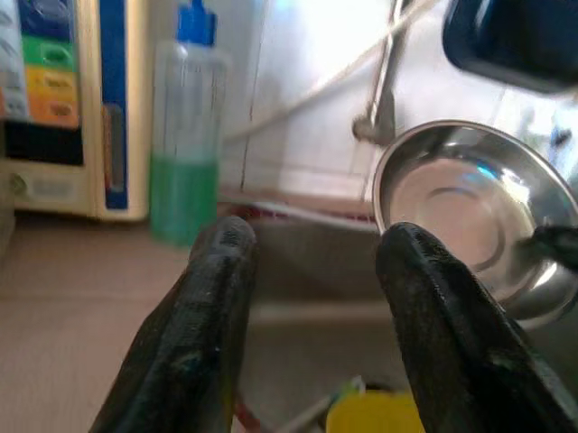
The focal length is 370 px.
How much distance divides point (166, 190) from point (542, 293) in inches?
12.34

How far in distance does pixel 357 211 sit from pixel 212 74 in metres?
0.304

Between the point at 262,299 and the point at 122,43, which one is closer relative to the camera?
the point at 122,43

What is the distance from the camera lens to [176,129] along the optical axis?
294mm

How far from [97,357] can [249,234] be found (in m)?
0.171

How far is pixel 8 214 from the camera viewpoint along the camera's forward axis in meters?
0.284

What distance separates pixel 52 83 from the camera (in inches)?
10.50

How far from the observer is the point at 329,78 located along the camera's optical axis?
0.473 m

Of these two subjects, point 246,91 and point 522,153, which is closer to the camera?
point 522,153

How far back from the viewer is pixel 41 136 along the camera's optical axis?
0.279 m

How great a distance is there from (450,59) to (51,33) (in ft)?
1.595

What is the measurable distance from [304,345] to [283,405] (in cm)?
9.6

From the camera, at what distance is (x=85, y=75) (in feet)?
0.883

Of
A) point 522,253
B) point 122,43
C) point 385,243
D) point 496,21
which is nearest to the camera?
point 385,243

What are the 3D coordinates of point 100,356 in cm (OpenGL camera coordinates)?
(-11.1, -8.1, -20.9)

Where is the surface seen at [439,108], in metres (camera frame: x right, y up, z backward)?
(0.223, 0.164, -0.547)

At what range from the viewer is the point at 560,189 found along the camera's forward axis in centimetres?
29.8

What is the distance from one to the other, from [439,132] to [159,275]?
0.265 m

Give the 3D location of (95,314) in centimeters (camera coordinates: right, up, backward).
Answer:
(-13.1, -6.5, -24.0)

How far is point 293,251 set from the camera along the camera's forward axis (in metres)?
0.481

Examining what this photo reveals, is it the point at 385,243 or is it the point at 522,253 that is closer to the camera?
the point at 385,243

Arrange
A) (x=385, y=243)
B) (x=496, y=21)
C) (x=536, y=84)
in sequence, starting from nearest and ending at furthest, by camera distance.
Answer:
(x=385, y=243) < (x=496, y=21) < (x=536, y=84)

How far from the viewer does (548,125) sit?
18.96 inches
